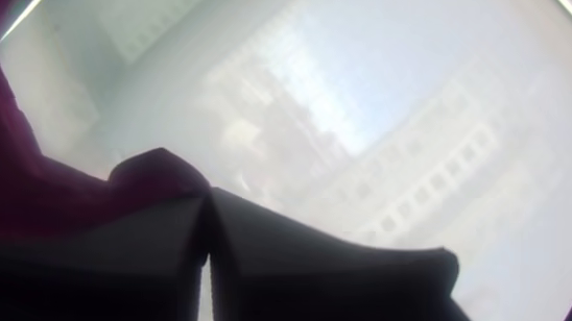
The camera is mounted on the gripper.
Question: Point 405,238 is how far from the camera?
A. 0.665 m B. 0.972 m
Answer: A. 0.665 m

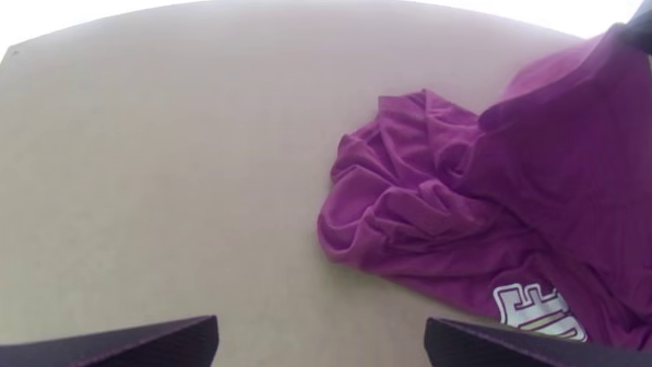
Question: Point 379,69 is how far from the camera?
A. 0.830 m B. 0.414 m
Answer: B. 0.414 m

